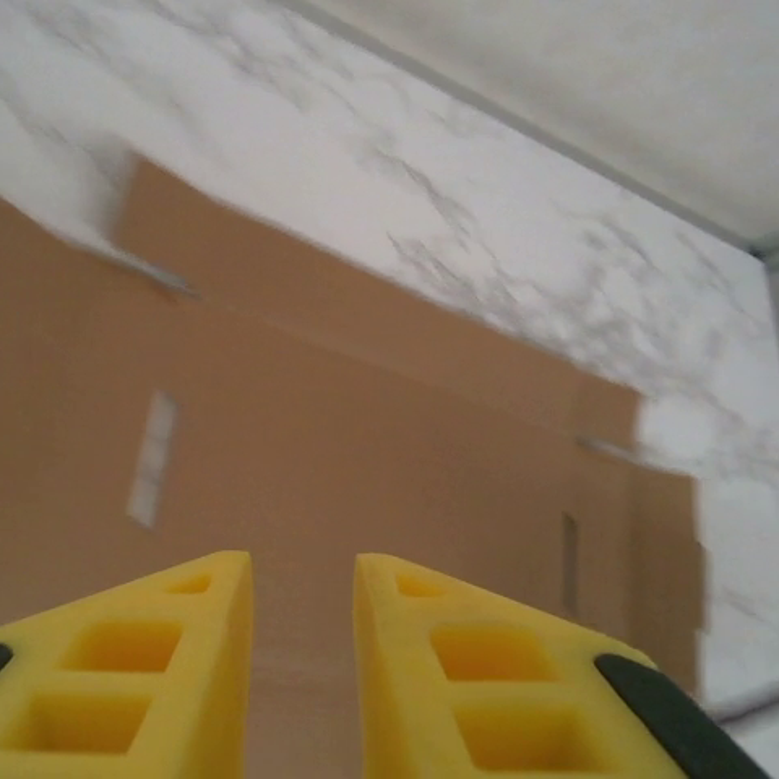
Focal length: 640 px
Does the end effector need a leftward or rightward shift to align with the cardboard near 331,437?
right
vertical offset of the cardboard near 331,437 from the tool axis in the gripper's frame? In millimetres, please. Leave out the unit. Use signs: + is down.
111
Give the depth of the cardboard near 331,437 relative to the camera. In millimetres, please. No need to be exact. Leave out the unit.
327
